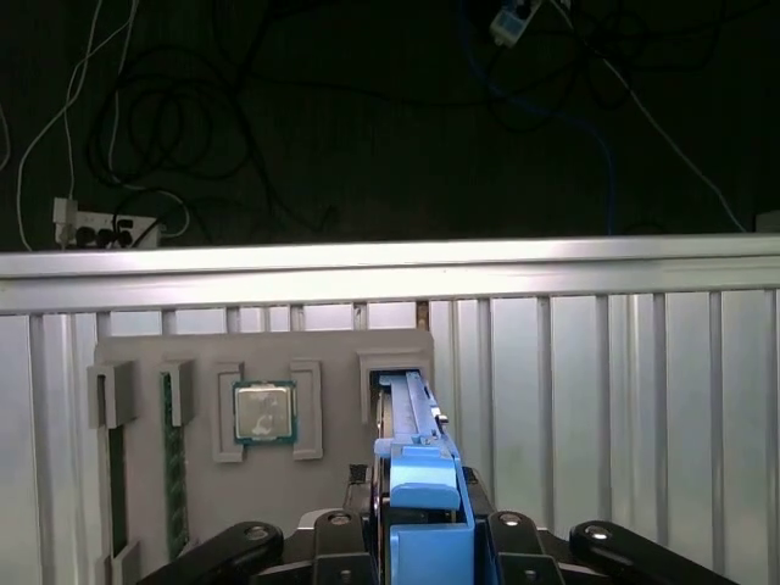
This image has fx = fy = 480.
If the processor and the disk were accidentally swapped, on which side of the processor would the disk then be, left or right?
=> Left.
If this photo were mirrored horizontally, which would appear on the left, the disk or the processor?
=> The disk.
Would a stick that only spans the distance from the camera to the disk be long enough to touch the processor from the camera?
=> No.
